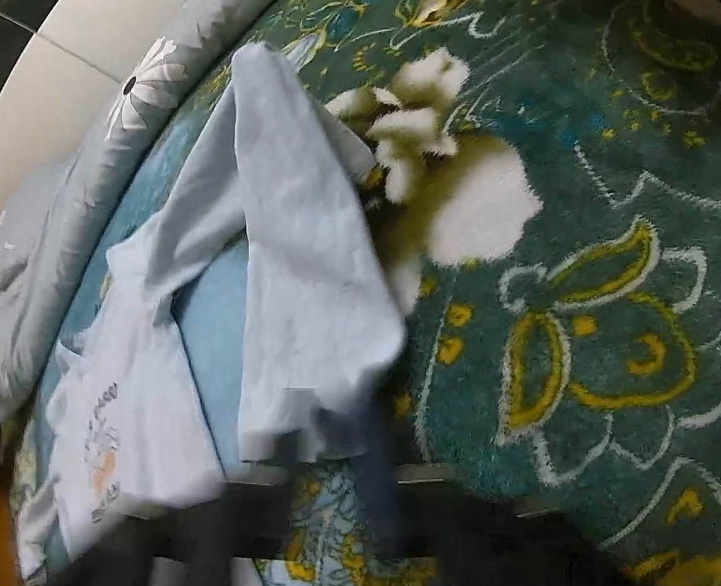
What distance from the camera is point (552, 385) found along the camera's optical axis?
0.325ft

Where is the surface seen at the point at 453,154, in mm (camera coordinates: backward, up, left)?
(-147, 56, -38)

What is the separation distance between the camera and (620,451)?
8.1 centimetres

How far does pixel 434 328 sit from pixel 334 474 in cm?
6.5

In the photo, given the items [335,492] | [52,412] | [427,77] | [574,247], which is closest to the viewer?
[574,247]

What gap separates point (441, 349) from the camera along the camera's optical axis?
124 mm

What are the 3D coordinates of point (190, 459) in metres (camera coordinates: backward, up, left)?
(-0.181, -0.090, 0.091)

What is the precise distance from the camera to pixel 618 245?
9.8cm

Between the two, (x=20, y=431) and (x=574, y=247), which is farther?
(x=20, y=431)

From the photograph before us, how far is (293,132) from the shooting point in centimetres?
14.3

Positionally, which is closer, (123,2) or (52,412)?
(52,412)

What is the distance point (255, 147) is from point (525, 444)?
0.14 metres

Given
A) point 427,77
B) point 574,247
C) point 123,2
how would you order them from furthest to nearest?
point 123,2
point 427,77
point 574,247

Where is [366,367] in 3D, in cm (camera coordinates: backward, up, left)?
(-13.1, -2.5, -0.2)

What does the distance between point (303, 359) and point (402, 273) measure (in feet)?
0.16

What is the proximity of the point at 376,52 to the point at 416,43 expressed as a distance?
0.106ft

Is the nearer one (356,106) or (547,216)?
(547,216)

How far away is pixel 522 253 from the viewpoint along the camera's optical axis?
117 mm

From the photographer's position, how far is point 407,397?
12.6cm

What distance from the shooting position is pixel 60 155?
126.6 cm

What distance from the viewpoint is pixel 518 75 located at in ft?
0.46

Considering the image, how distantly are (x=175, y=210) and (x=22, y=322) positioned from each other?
2.108 ft

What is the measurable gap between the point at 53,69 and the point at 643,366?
1906mm
